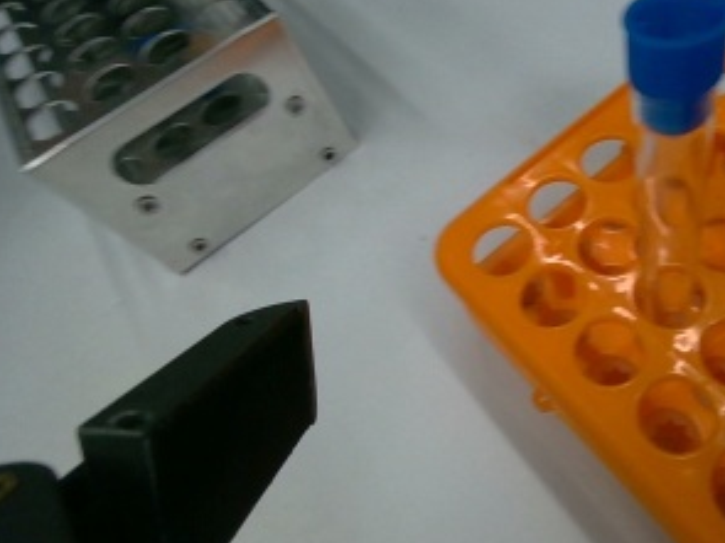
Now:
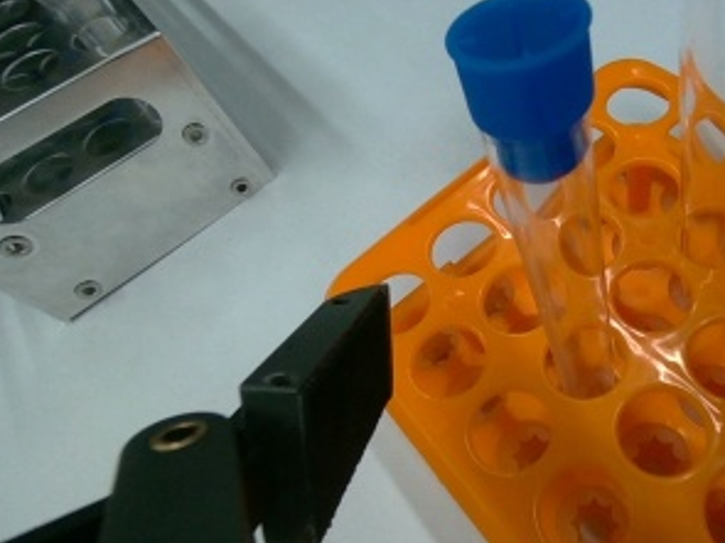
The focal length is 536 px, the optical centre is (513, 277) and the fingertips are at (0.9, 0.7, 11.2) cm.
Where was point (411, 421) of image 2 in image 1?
[518, 342]
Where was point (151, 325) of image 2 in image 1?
[254, 278]
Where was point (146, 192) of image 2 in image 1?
[252, 159]
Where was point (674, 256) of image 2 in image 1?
out of view
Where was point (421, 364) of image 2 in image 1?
[523, 301]
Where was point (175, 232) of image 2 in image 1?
[272, 196]
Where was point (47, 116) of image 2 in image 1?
[183, 89]
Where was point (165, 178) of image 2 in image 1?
[268, 145]
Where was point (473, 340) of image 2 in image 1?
[561, 286]
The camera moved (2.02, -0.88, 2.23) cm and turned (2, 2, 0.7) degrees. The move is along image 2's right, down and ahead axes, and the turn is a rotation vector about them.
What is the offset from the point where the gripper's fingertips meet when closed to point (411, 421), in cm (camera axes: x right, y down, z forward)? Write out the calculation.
Match in image 1: (518, 342)
Lens distortion: small
Without the rotation = (518, 342) rotated by (-2, -2, -0.7) degrees = (500, 361)
Disparity in x = 500 - 411 = 89 px
Pixels from centre = 500 - 513 = -13 px
Depth = (focal length · move right - pixels from centre · move ahead) / disparity = (536 · 2.02 - (-13) · 2.23) / 89 = (1082.72 - (-28.99)) / 89 = 1111.71 / 89 = 12.5 cm
Right of the camera = (x - centre x) · depth / focal length = (411 - 513) · 12.5 / 536 = -2.4 cm
Down from the camera = (y - centre y) · depth / focal length = (421 - 277) · 12.5 / 536 = 3.4 cm
Offset = (right, down, depth) - fingertips = (-2.4, 3.4, 12.5) - (0.9, 0.7, 11.2) = (-3.3, 2.7, 1.3) cm
Would closing now pinch that exact spot? no
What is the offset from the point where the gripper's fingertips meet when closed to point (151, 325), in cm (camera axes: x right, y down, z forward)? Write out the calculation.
Match in image 1: (254, 278)
Lens distortion: small
Without the rotation = (254, 278) rotated by (-2, -2, -0.7) degrees = (230, 300)
Disparity in x = 230 - 151 = 79 px
Pixels from centre = 230 - 513 = -283 px
Depth = (focal length · move right - pixels from centre · move ahead) / disparity = (536 · 2.02 - (-283) · 2.23) / 79 = (1082.72 - (-631.09)) / 79 = 1713.81 / 79 = 21.7 cm
Right of the camera = (x - centre x) · depth / focal length = (151 - 513) · 21.7 / 536 = -14.7 cm
Down from the camera = (y - centre y) · depth / focal length = (325 - 277) · 21.7 / 536 = 1.9 cm
Offset = (right, down, depth) - fingertips = (-14.7, 1.9, 21.7) - (0.9, 0.7, 11.2) = (-15.6, 1.2, 10.5) cm
Would closing now pinch that exact spot? no
